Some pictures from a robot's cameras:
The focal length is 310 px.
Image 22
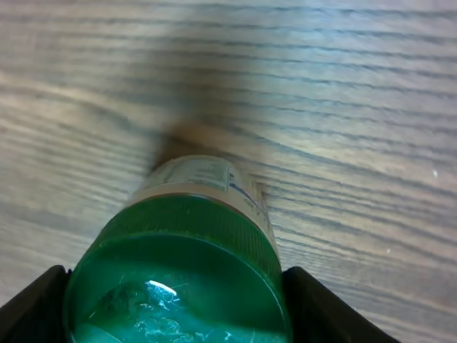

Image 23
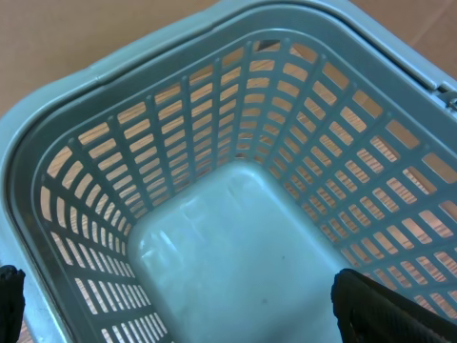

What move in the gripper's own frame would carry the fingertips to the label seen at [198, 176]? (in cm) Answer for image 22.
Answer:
right 0.5 cm / up 2.1 cm / forward 3.2 cm
